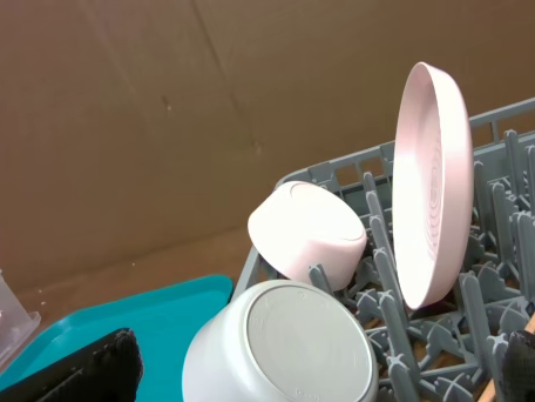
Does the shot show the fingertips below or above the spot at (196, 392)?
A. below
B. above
B
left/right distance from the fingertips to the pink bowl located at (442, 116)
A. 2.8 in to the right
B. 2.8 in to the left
A
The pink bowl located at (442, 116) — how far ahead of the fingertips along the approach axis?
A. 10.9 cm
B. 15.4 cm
B
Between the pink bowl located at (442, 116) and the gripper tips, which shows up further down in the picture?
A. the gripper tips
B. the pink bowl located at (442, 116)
A
